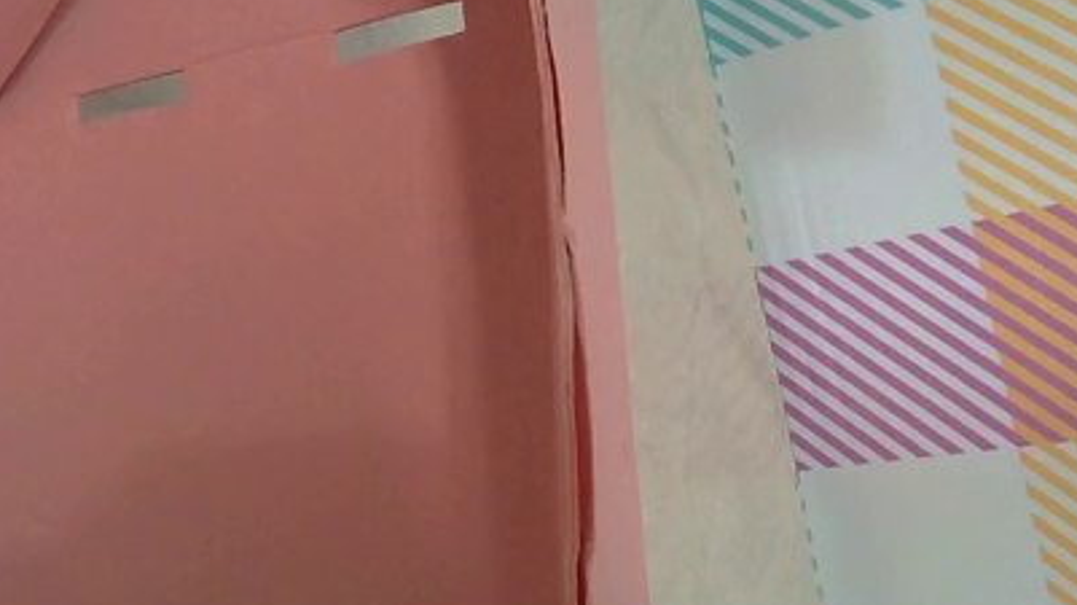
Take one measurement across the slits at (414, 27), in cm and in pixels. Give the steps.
Physical size ≈ 1.8 cm
Edge pixels: (339, 47), (462, 16)
Size in the image = √((462 − 339)² + (47 − 16)²) = 127 px
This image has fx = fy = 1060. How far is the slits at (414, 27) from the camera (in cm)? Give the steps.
Depth = focal length × physical size ÷ size in the image = 1060 × 1.8 ÷ 127 = 15.0 cm
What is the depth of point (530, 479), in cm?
12.6
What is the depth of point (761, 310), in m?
0.414
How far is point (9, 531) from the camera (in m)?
0.149
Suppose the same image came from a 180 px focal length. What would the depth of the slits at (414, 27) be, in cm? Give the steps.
Depth = focal length × physical size ÷ size in the image = 180 × 1.8 ÷ 127 = 2.6 cm
